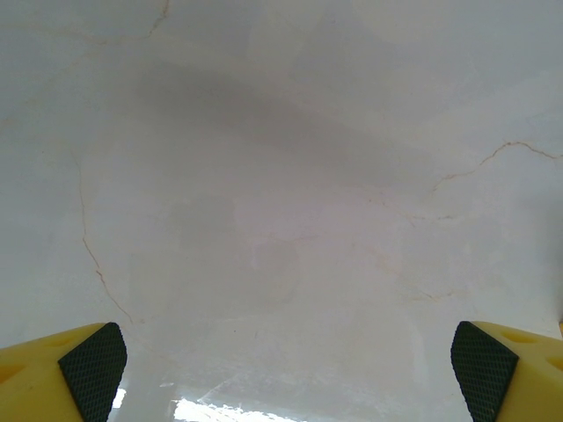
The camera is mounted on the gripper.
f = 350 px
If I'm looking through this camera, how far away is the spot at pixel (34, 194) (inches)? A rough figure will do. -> 6 inches
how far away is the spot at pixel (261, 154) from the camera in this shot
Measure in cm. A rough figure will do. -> 19 centimeters
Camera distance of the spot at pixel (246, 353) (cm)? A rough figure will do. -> 18 centimeters
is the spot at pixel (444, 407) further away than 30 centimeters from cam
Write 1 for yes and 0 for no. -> 0
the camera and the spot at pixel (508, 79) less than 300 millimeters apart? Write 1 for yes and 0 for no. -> 1
